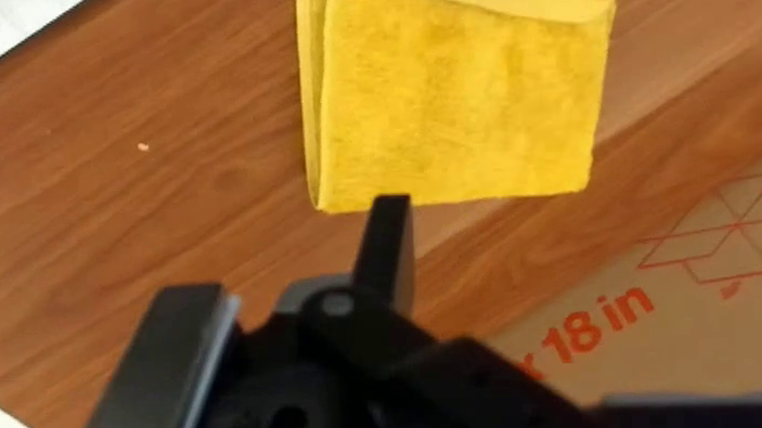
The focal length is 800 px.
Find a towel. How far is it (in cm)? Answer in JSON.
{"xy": [461, 96], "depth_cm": 47.7}
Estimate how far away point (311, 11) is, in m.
0.44
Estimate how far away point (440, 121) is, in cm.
48.2
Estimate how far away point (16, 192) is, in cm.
44.6
